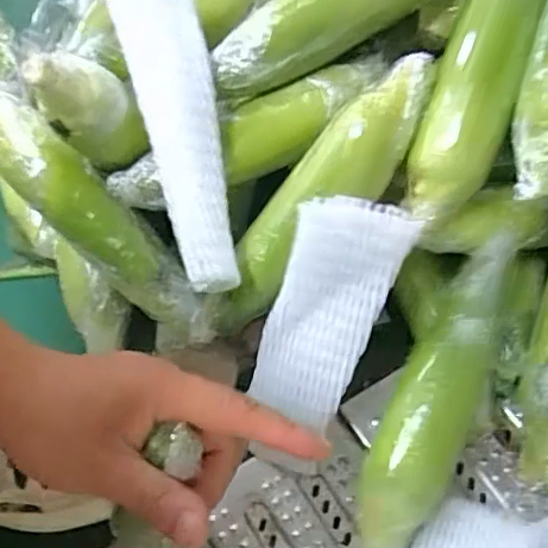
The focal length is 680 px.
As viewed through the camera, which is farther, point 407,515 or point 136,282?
point 136,282

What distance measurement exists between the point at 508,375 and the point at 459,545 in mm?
131

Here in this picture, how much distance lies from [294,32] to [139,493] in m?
0.326

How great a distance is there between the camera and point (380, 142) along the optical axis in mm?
447

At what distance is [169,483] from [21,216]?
0.368m

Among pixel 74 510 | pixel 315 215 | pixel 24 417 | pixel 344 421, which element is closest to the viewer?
pixel 24 417

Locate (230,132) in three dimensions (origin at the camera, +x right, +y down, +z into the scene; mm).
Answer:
(-31, -99, 486)

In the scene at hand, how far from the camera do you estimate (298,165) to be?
0.473 metres

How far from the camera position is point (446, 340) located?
460 millimetres

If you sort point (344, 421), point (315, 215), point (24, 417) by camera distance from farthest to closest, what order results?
point (344, 421), point (315, 215), point (24, 417)

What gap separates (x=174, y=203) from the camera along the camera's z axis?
18.28 inches

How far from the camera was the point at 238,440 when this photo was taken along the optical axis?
1.070 feet

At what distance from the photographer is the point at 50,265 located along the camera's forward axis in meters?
0.599

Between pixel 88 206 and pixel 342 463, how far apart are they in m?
0.271

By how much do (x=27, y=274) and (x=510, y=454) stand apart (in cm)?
43.1

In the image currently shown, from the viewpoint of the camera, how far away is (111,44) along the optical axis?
560 mm

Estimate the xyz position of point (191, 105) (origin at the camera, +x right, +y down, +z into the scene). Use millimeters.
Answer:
(-56, -113, 466)

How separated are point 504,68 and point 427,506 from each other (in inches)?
11.19

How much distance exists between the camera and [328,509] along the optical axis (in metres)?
0.499

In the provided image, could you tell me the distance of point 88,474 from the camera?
29.7 cm

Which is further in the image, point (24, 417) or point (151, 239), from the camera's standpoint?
point (151, 239)

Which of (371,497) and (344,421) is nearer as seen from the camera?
(371,497)

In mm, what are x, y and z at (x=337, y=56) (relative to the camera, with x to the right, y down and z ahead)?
(44, -152, 490)
